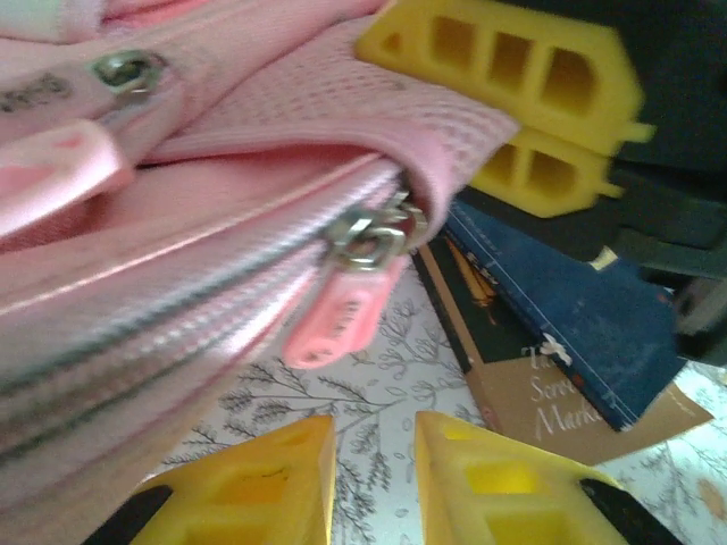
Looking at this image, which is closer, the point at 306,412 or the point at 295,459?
the point at 295,459

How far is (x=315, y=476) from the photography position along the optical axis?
7.3cm

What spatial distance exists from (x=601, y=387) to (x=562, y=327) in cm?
3.9

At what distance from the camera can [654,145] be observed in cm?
6.8

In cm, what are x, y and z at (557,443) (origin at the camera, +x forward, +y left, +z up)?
(22.4, -9.7, -8.7)

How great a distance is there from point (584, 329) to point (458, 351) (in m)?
0.082

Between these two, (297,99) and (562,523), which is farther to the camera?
(297,99)

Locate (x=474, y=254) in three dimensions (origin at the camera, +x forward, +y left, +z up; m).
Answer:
(0.280, -0.068, 0.012)

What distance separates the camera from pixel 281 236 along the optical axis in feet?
0.210

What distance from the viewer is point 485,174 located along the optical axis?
93mm

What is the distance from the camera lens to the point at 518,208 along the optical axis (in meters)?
0.093

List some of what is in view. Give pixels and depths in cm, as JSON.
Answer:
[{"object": "metal zipper slider", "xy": [369, 236], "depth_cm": 7.1}, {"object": "dark blue book", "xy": [568, 318], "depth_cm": 26.8}]

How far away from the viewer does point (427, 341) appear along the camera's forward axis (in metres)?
0.253

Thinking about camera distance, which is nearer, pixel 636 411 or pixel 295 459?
pixel 295 459

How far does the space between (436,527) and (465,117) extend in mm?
71

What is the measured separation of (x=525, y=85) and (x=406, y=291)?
201 mm

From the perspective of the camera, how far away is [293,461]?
0.234 feet

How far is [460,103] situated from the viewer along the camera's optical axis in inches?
3.15
